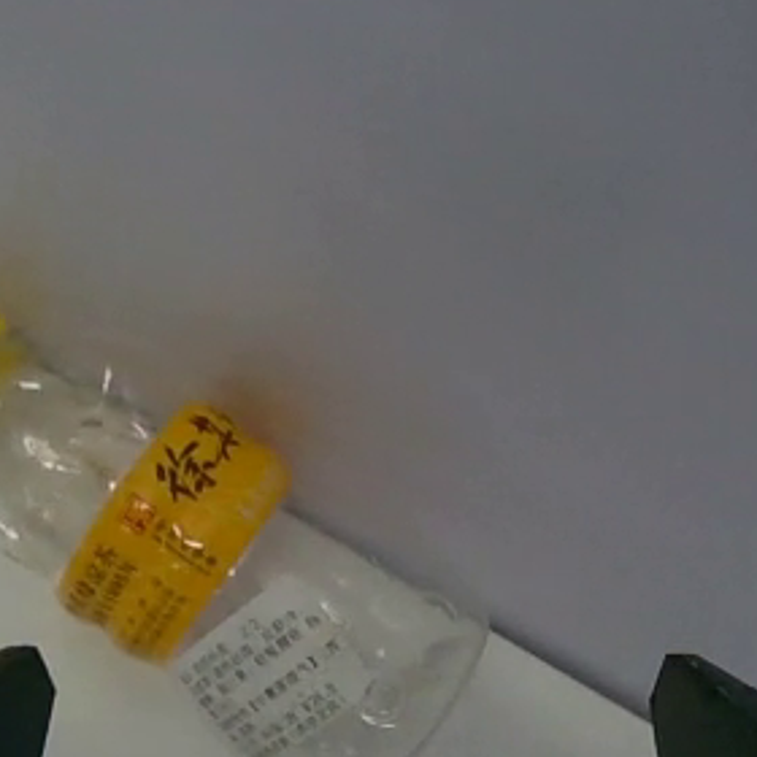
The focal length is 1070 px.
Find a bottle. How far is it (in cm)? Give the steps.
Pixel: (328, 666)
Edge pixels: (86, 620), (242, 430)
Span in pixels = √((242 − 86)² + (620 − 430)²) = 246 px
True span ≈ 5.3 cm
Depth = focal length × true span / span in pixels = 1070 × 5.3 / 246 = 23.1 cm
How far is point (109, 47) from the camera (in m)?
0.148
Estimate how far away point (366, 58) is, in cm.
13.1
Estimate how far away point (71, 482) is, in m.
0.261
